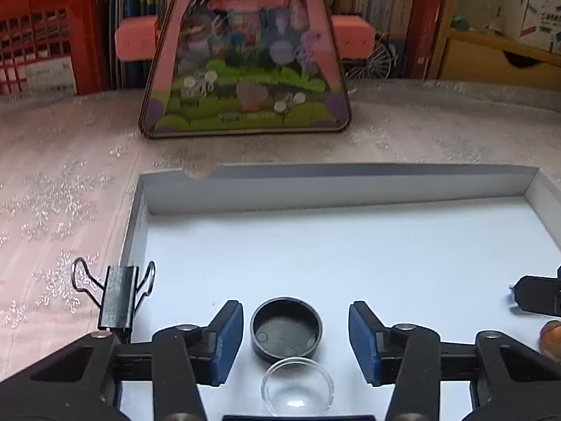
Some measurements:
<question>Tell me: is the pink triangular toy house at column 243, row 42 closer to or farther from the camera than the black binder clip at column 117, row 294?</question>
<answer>Farther</answer>
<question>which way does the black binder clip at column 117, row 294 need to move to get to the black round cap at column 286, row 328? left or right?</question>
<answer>Right</answer>
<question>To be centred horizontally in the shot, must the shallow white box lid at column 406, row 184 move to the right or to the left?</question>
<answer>Left</answer>
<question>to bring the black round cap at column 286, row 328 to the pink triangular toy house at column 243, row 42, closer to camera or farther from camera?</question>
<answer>Farther</answer>
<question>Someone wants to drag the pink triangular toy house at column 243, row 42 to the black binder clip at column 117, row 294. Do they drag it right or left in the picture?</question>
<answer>Left</answer>
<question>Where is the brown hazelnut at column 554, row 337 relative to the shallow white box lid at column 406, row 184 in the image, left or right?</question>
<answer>Right</answer>
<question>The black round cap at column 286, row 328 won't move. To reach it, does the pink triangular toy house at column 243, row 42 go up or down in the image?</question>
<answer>Down</answer>
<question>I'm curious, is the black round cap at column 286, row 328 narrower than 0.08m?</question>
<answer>Yes</answer>
